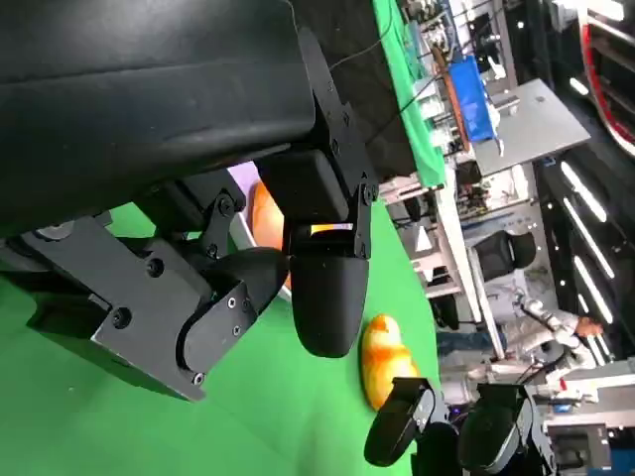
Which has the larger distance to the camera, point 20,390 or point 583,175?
Point 583,175.
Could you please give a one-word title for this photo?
Robotics
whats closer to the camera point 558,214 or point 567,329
Point 567,329.
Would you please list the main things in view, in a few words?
Black robot grippers, green tabletop, bread-like item, chair, ceiling lights
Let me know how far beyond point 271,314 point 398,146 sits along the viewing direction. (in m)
Roughly 0.8 metres.
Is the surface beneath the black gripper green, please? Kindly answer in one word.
Yes
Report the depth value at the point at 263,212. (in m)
Roughly 0.3 metres.
